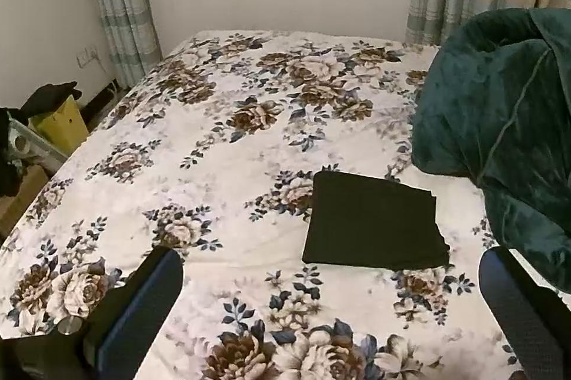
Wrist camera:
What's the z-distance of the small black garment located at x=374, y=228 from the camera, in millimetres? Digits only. 647
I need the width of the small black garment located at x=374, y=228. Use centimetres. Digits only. 24.2
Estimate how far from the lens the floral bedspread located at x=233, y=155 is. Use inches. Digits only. 31.2
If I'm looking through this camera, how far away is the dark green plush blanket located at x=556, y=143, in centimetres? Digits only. 63.6
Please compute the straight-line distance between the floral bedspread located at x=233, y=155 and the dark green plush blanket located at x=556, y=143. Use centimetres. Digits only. 70.3
